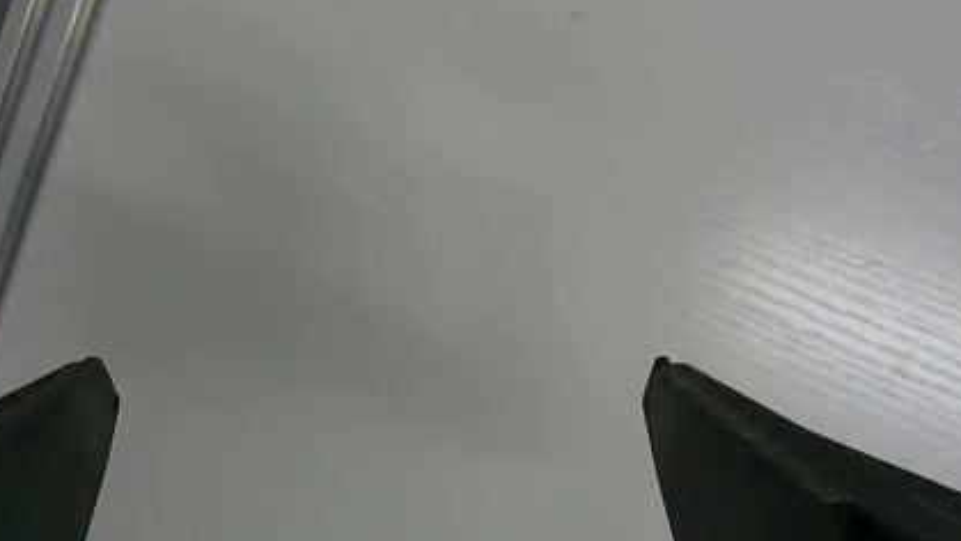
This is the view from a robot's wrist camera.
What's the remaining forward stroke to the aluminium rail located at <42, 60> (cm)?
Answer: The aluminium rail located at <42, 60> is 20.4cm ahead.
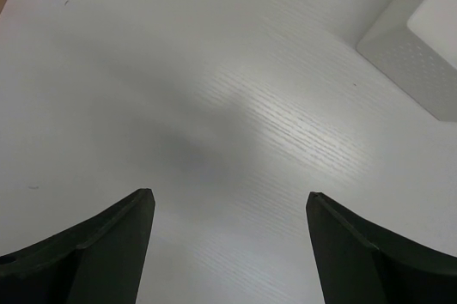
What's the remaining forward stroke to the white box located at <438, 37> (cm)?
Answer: The white box located at <438, 37> is 21.7cm ahead.
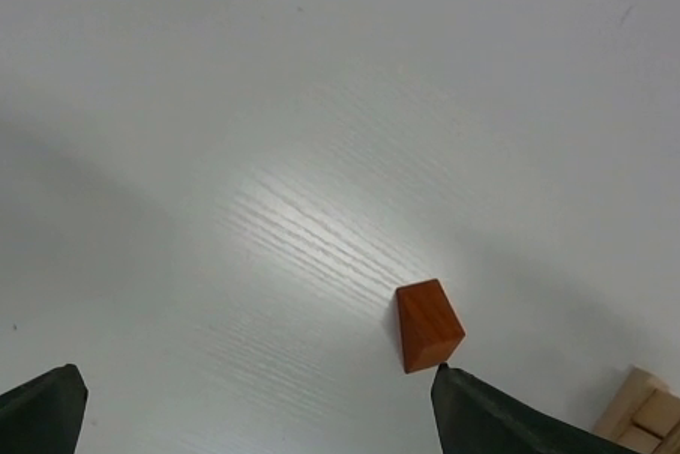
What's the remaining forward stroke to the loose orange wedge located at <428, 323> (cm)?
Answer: The loose orange wedge located at <428, 323> is 13.8cm ahead.
